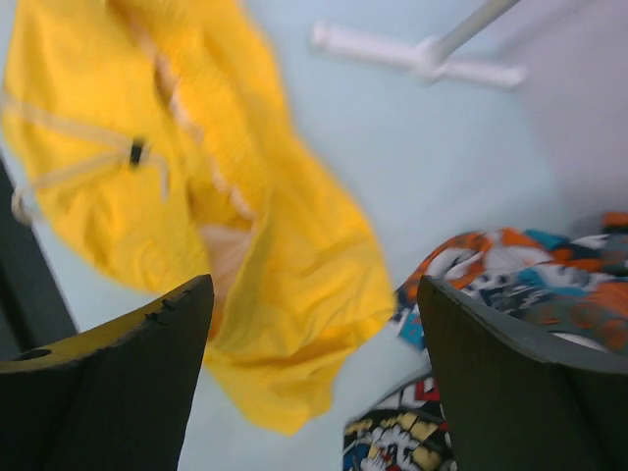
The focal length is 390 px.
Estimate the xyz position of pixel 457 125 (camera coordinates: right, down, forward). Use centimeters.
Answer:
(20.7, -16.8, 56.9)

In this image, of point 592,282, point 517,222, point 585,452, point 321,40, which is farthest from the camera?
point 517,222

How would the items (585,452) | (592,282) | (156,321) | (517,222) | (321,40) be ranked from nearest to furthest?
(585,452) < (156,321) < (592,282) < (321,40) < (517,222)

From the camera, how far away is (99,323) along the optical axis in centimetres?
34.7

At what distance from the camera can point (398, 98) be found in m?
0.533

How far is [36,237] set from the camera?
1.123 feet

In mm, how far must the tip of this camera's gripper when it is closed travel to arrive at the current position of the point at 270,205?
187

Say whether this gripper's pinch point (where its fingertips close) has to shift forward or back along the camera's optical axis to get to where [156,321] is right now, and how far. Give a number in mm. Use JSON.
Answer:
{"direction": "back", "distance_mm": 51}

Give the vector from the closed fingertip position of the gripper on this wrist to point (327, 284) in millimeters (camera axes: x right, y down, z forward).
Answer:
(9, 26, 214)

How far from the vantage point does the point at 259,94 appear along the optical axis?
416 mm

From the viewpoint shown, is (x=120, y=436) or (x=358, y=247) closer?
(x=120, y=436)

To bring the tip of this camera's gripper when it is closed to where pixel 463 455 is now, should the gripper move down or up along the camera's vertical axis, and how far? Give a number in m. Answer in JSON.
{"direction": "down", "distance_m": 0.044}

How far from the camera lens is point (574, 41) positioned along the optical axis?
54.1 cm

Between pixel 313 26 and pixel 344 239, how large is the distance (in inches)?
10.64

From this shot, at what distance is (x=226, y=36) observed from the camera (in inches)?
15.94

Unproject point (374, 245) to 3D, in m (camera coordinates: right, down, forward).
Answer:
(0.061, 0.008, 0.417)

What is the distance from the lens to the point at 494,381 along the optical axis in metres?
0.087

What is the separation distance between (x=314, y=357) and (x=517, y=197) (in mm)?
431

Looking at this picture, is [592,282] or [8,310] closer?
[8,310]

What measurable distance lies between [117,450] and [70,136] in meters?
0.332

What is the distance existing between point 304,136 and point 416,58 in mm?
211

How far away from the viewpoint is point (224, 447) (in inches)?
14.52

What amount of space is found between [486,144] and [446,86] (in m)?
0.107

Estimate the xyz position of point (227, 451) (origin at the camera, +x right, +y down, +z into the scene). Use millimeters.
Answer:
(-89, 207, 369)

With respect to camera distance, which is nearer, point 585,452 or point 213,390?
point 585,452

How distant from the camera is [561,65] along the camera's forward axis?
1.855 ft

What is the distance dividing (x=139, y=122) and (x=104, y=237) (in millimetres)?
109
